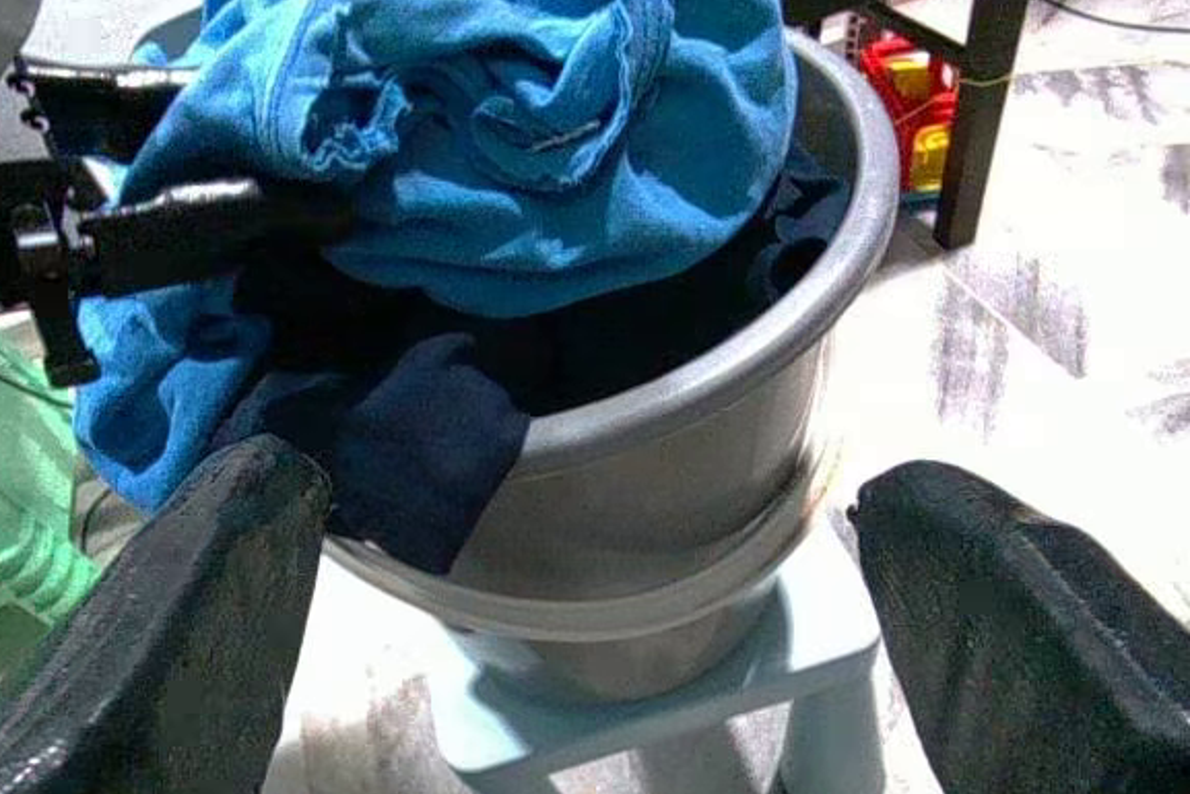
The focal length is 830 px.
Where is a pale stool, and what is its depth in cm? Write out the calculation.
Pixel: (807, 656)
Edges: (471, 791), (871, 662)
Size in the image = √((871 − 471)² + (791 − 662)²) = 420 px
Actual size ≈ 27.4 cm
Distance = focal length × actual size / size in the image = 830 × 27.4 / 420 = 54.1 cm
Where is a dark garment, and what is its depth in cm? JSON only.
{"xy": [413, 394], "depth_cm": 25.4}
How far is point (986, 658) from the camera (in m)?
0.076
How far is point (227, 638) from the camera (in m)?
0.072
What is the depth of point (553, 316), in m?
0.288
